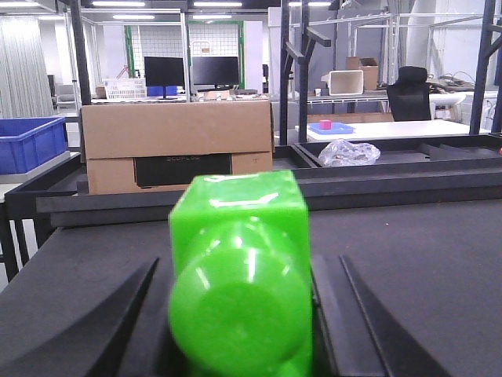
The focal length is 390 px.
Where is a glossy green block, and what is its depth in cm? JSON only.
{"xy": [239, 228], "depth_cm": 8.9}
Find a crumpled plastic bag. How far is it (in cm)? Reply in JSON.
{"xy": [350, 151], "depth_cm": 174.0}
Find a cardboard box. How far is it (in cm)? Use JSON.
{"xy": [176, 145], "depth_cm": 94.2}
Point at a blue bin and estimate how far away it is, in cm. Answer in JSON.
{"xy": [32, 140], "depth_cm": 148.6}
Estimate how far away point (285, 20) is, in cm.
185.9
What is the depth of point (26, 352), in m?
0.534
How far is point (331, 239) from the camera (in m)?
0.844
